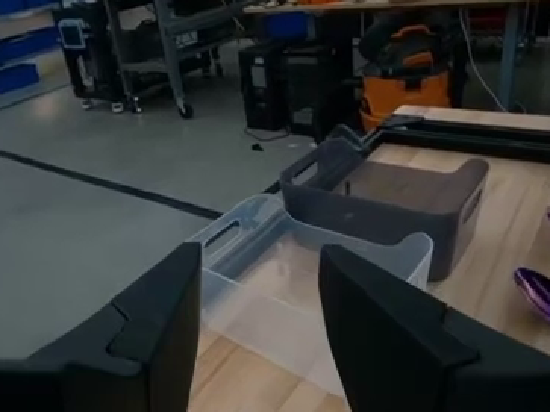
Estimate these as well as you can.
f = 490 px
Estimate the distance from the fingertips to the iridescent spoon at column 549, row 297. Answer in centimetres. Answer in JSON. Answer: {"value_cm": 40.9}
